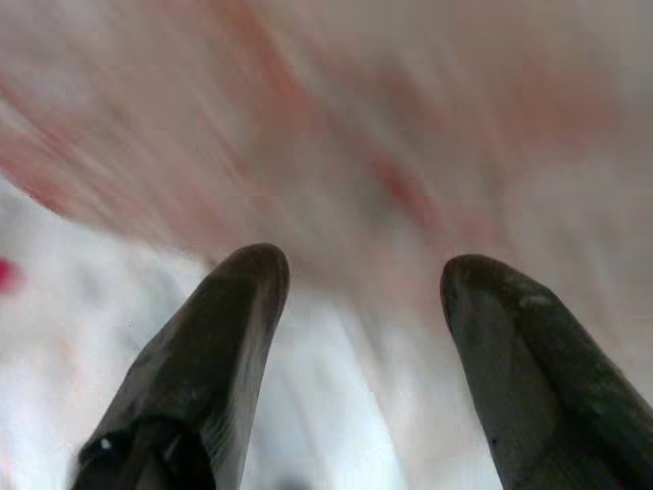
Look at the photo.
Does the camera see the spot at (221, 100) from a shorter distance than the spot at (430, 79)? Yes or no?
No

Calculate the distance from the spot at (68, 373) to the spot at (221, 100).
Approximately 71.7 cm

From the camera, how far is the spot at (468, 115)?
Approximately 14.5 cm

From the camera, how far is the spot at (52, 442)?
Approximately 67.0 cm

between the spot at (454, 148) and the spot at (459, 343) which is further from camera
The spot at (454, 148)

